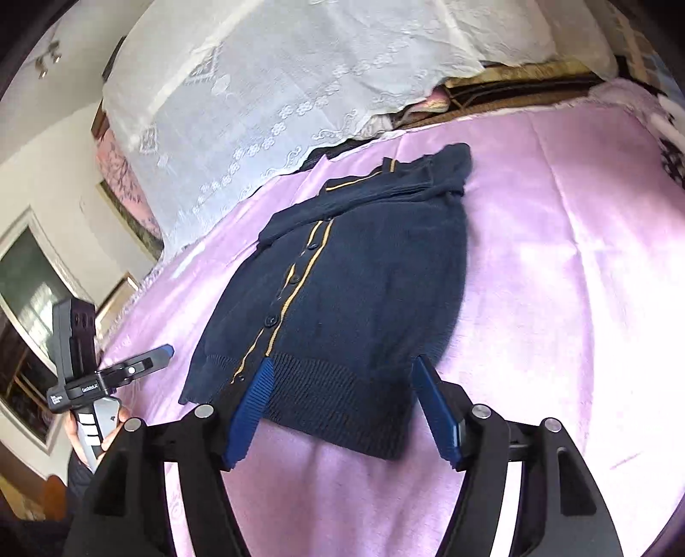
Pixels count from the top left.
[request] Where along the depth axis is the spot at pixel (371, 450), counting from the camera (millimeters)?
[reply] Close to 126 mm.
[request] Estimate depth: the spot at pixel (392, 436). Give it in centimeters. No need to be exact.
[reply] The camera is 13 cm from the spot at pixel (392, 436).
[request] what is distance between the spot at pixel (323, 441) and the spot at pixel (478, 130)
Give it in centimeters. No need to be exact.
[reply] It's about 48 cm.
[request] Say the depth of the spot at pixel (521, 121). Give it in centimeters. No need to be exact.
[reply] 29 cm or so.
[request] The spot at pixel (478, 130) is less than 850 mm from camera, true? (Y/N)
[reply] Y.
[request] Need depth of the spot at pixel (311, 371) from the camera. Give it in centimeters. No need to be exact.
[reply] It's roughly 19 cm from the lens.
